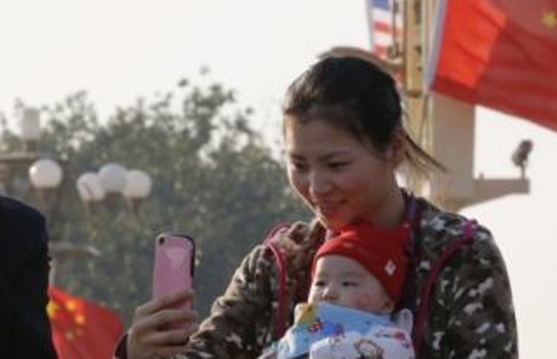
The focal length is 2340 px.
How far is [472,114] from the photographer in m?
14.8

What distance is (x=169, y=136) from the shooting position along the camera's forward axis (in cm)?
5952

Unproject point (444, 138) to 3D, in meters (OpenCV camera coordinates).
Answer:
(1.03, -0.25, 14.67)

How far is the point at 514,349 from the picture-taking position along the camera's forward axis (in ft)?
14.8

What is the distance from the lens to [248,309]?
476 centimetres

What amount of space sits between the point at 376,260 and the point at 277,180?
5388 centimetres

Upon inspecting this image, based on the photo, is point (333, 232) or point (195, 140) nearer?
point (333, 232)

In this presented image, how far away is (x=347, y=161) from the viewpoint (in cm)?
455

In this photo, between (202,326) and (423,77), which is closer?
(202,326)

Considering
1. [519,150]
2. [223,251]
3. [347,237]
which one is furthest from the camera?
[223,251]

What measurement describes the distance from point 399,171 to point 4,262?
0.92 m

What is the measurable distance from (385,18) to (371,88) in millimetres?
13606

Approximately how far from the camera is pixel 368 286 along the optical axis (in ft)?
14.7

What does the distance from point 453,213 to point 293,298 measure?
14.2 inches

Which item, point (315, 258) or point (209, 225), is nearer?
point (315, 258)

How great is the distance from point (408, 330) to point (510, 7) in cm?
1065

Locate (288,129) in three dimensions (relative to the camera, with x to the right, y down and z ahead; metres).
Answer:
(0.02, -0.10, 4.62)

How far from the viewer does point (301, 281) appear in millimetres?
4668

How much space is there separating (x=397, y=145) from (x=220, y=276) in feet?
165

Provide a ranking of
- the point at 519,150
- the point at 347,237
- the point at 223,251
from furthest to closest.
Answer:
the point at 223,251, the point at 519,150, the point at 347,237

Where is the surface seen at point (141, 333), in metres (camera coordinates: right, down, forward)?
(-0.27, 0.30, 4.55)

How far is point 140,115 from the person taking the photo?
198 feet

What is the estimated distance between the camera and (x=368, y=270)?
14.7 ft
